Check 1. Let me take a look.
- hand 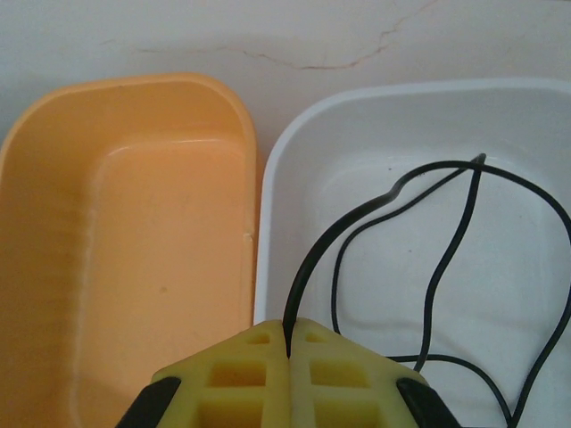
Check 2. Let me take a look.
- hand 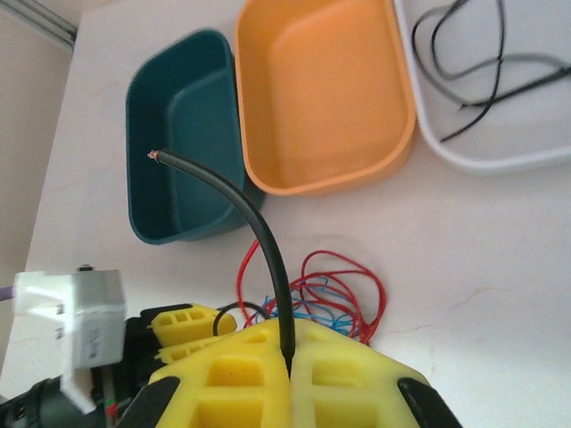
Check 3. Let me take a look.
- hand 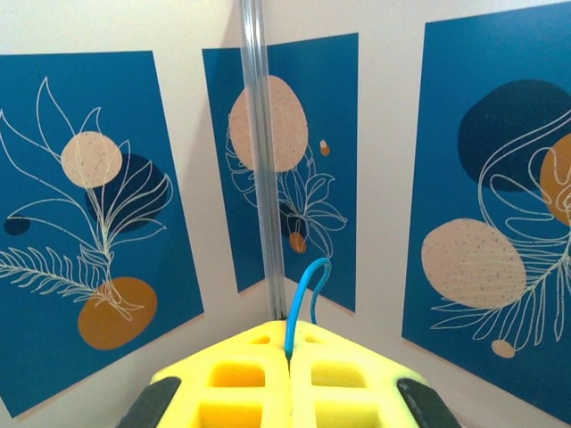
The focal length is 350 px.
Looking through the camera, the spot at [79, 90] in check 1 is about 20.5 cm away.
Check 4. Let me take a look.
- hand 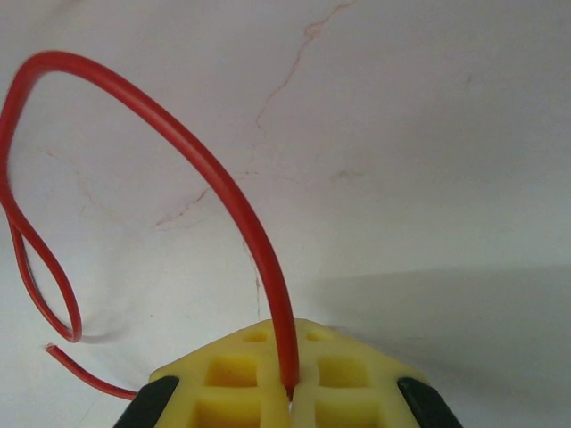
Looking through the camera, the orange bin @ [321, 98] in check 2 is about 39.1 cm away.
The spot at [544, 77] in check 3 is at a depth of 45.1 cm.
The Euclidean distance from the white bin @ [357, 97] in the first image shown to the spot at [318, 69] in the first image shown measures 9.1 cm.
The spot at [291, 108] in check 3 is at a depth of 79.9 cm.
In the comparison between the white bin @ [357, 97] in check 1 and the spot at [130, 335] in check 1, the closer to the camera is the white bin @ [357, 97] in check 1.
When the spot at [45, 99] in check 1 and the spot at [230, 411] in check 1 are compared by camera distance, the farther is the spot at [45, 99] in check 1.
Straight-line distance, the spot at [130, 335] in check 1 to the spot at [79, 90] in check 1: 16.0 cm.
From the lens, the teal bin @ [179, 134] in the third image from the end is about 48.4 cm away.
